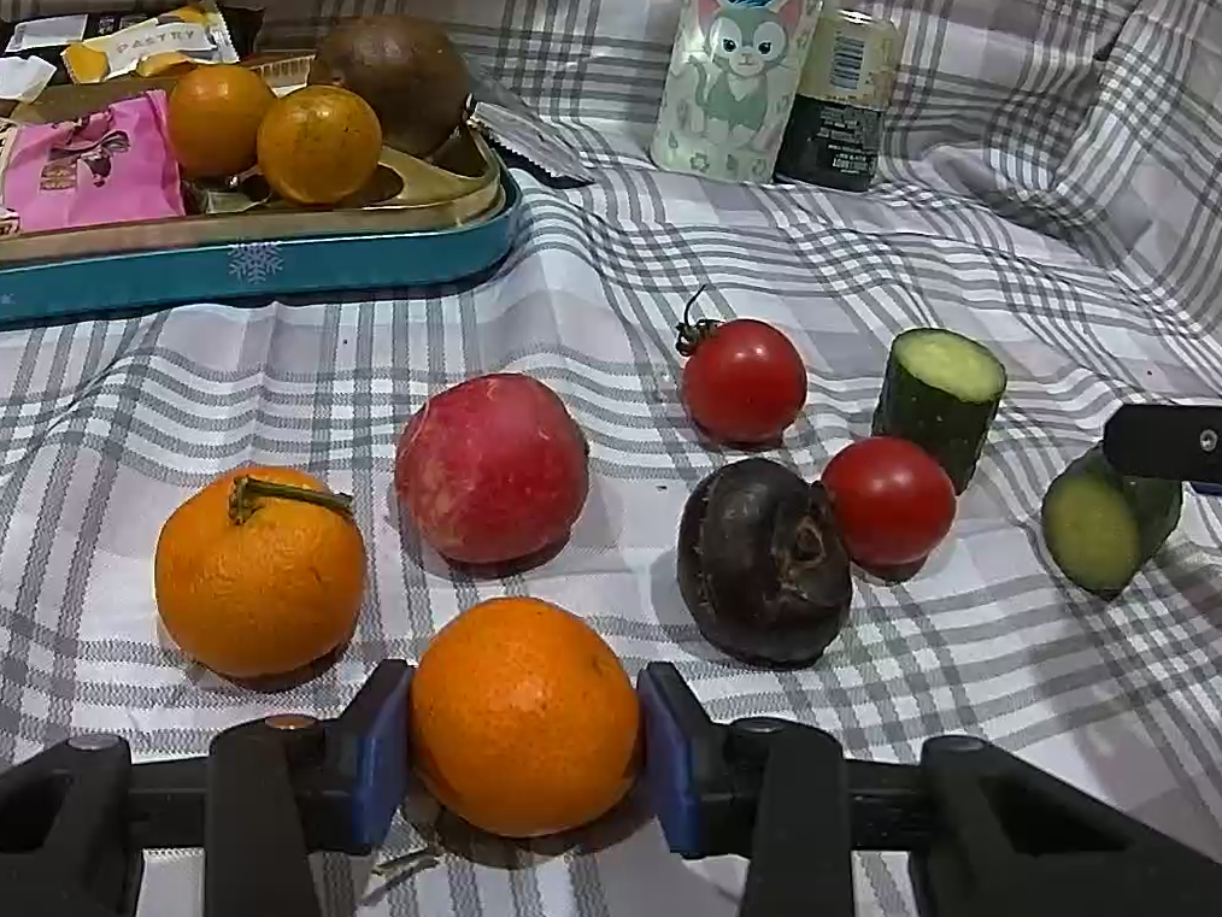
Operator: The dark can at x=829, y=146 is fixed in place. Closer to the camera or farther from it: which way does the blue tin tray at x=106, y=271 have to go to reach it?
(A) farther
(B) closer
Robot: A
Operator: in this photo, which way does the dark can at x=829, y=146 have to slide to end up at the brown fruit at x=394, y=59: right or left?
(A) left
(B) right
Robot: A
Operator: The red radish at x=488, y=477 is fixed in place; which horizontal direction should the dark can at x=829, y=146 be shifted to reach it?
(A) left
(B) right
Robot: A
